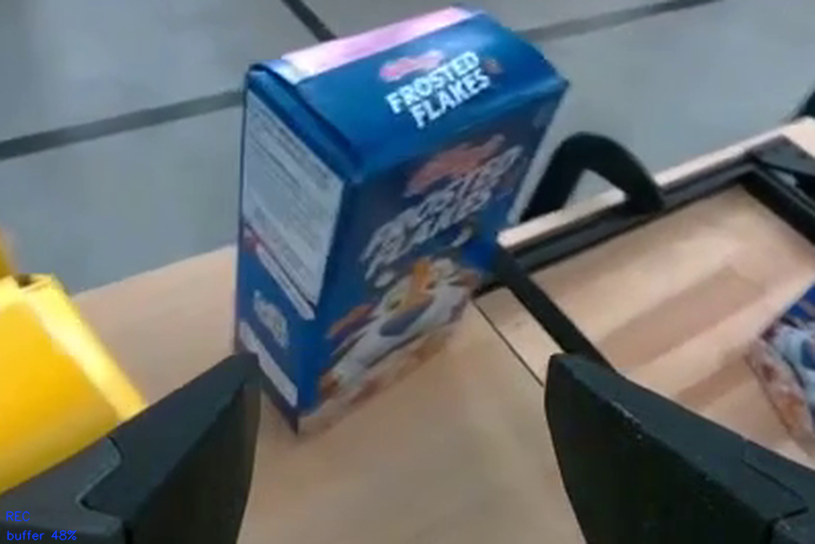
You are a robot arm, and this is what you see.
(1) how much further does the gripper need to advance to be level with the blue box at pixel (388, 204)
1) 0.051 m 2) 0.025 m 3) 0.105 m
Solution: 1) 0.051 m
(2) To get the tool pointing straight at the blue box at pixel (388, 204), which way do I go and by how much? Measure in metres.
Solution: Left by 0.002 m, up by 0.018 m.
